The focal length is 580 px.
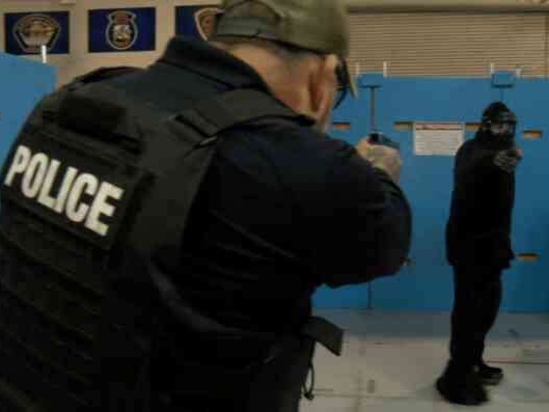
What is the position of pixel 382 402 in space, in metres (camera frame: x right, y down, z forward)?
(0.59, 1.07, 3.12)

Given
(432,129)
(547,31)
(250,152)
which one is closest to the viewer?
(250,152)

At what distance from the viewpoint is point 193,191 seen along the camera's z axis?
83 centimetres

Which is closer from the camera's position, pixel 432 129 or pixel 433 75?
pixel 432 129

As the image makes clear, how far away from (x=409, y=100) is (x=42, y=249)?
157 inches

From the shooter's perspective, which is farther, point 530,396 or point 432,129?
point 432,129

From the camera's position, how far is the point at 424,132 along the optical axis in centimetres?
458

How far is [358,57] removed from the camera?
572cm

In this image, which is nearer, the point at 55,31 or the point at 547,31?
the point at 547,31

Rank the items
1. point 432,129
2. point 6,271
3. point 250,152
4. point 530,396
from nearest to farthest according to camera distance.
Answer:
point 250,152
point 6,271
point 530,396
point 432,129

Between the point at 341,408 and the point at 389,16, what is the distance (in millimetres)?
4004

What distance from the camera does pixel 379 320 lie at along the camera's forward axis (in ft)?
14.8

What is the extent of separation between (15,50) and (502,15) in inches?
205

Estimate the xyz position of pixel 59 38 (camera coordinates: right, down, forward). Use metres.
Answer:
(-2.33, -1.82, 6.46)

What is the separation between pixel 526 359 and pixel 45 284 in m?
3.45

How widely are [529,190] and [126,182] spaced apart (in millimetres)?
4312

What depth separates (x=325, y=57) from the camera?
3.51 feet

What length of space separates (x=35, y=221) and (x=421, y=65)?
207 inches

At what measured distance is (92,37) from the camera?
20.9 ft

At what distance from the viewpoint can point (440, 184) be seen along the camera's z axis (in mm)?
4624

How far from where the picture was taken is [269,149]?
872 mm

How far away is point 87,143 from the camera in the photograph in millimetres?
954

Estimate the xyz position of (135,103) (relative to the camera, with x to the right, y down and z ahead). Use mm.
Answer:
(-217, -161, 925)
